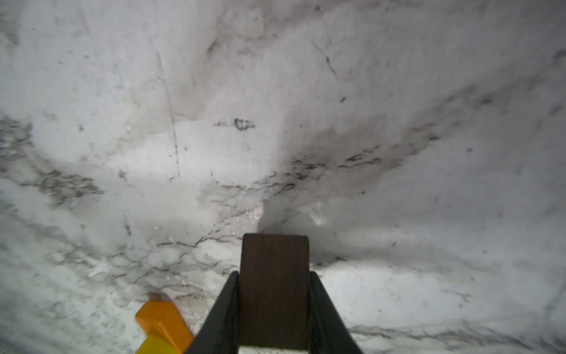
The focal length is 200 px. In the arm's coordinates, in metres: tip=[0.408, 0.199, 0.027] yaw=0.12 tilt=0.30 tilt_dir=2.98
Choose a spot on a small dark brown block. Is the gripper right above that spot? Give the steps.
Small dark brown block: at (274, 260)
Spot straight below the gripper: (272, 283)
Offset right in the image ≈ 0.002 m
Offset up in the image ≈ 0.017 m
Image right, in the arm's axes = (cos(yaw), sin(yaw)) = (cos(0.12), sin(0.12)) = (0.993, 0.120)
Image up, in the arm's axes = (-sin(yaw), cos(yaw)) = (-0.120, 0.993)
Move = offset right * image right + offset up * image up = 0.002 * (0.993, 0.120) + 0.017 * (-0.120, 0.993) = (0.000, 0.017) m
Goal = tip + move = (0.408, 0.199) + (0.000, 0.017) = (0.408, 0.216) m
Distance to move = sqrt(0.000^2 + 0.017^2) = 0.017 m
Lined up (within 0.02 m)? 0.017 < 0.02, so yes
